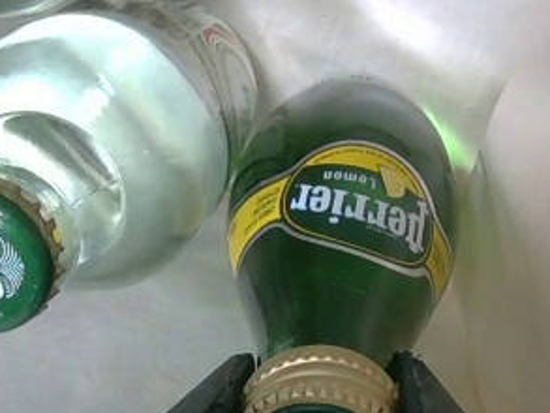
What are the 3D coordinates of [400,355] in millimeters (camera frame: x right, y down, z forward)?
(24, 29, 138)

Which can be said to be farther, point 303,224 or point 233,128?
point 233,128

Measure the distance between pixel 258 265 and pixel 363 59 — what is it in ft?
0.416

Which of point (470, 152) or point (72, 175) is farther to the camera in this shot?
point (470, 152)

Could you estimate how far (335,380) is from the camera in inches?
4.54

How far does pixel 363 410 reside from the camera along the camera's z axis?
0.112 meters

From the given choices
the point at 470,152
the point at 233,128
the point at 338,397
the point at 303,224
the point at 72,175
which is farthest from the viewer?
the point at 470,152

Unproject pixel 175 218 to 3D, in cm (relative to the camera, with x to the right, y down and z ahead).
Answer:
(-2.3, 0.3, 17.4)

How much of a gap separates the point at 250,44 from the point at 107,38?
0.345 ft

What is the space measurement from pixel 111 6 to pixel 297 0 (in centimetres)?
8.8

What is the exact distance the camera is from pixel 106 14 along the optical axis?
0.180 meters

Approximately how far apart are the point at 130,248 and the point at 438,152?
87mm

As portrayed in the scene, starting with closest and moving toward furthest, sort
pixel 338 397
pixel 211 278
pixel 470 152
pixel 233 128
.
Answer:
pixel 338 397
pixel 233 128
pixel 211 278
pixel 470 152

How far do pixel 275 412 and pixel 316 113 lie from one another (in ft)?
0.337

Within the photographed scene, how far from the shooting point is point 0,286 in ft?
0.406

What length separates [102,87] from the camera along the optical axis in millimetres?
163

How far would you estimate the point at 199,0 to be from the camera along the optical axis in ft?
0.879

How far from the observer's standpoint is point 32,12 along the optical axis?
173 millimetres

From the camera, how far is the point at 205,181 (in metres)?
0.180

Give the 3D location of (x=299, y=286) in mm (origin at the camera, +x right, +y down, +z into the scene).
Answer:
(5, 17, 154)

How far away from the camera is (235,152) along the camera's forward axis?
0.198m

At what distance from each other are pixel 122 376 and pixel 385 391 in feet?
0.338
